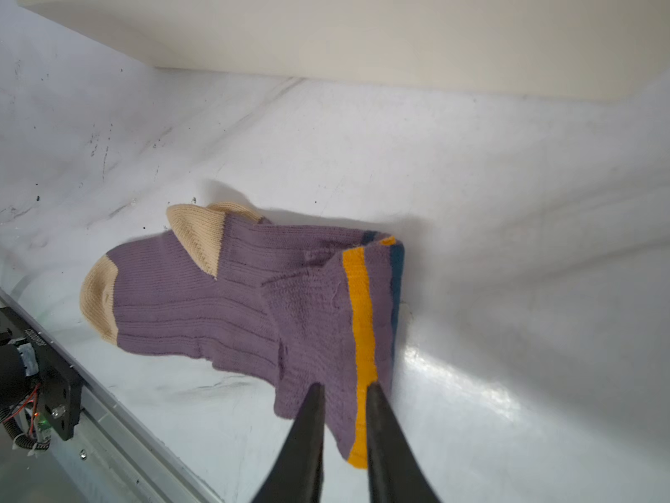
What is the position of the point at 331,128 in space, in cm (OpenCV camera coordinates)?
(-0.2, -5.9, 14.1)

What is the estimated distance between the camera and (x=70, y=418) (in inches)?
11.98

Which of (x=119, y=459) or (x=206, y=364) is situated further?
(x=119, y=459)

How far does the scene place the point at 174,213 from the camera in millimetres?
171

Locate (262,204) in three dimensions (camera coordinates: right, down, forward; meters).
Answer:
(-0.043, -0.026, 0.167)

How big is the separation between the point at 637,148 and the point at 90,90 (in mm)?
369

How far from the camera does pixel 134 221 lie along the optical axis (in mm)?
231

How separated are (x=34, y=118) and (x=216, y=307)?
32.2 cm

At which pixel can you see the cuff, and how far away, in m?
(359, 326), 0.114 m

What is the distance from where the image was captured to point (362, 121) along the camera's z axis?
13.3 cm

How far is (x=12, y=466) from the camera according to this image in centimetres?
41.3

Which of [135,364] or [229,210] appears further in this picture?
[135,364]

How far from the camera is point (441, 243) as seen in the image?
0.12 metres

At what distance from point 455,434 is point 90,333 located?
1.082 ft

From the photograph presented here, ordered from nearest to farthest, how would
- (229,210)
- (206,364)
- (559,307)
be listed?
(559,307), (229,210), (206,364)

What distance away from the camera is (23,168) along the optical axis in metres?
0.33

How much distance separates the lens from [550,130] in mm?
101

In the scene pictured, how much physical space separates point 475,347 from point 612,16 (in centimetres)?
10.8
